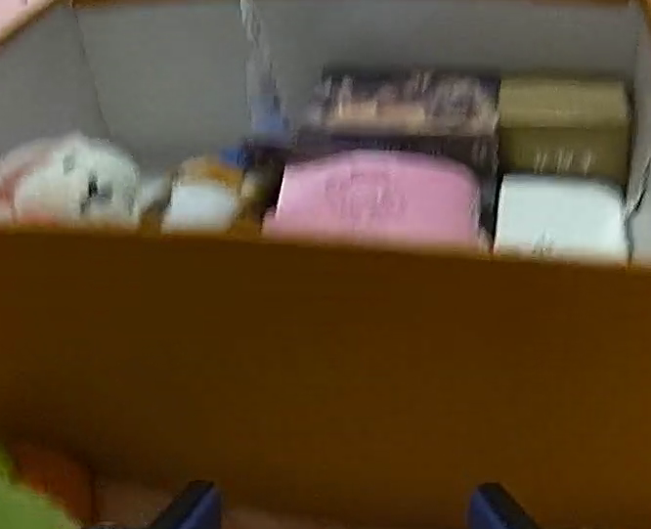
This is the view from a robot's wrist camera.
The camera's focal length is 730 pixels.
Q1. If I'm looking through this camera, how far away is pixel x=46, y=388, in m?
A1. Roughly 0.223 metres

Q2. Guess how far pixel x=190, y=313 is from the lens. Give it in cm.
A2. Roughly 18.3 centimetres

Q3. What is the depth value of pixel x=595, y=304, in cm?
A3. Roughly 15.1 centimetres

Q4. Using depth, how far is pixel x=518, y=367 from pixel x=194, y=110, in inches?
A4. Roughly 11.1 inches

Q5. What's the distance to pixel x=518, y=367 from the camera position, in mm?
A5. Roughly 168 millimetres

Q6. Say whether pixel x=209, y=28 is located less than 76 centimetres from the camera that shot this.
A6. Yes

